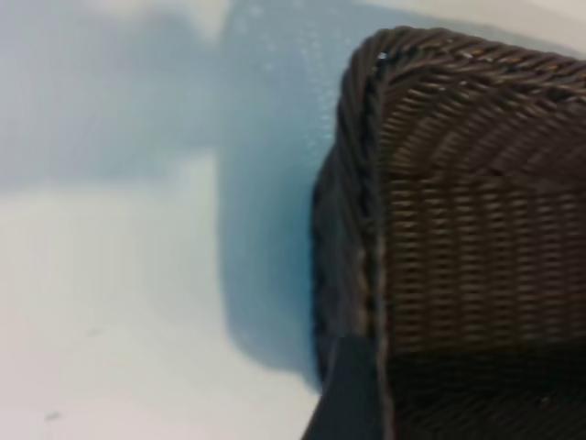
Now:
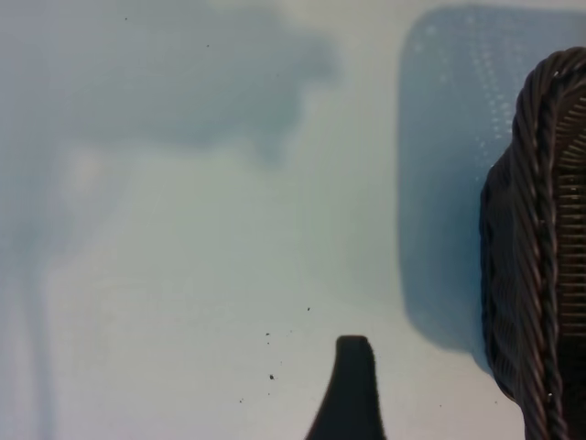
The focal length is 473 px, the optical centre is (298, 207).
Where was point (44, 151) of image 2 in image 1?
out of view
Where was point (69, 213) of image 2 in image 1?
out of view
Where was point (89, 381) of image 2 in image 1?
out of view
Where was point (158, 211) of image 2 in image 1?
out of view
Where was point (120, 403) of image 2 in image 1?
out of view
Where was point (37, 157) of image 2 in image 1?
out of view
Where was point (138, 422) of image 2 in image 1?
out of view
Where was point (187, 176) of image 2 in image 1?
out of view
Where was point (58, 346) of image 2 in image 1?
out of view
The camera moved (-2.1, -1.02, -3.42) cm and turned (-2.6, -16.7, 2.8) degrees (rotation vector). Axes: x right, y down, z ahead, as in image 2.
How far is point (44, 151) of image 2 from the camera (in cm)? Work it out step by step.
Match in image 1: out of view, so can't triangulate
Depth ≈ 21.0 cm
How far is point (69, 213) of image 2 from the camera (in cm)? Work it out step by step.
Match in image 1: out of view, so can't triangulate
Depth ≈ 20.9 cm
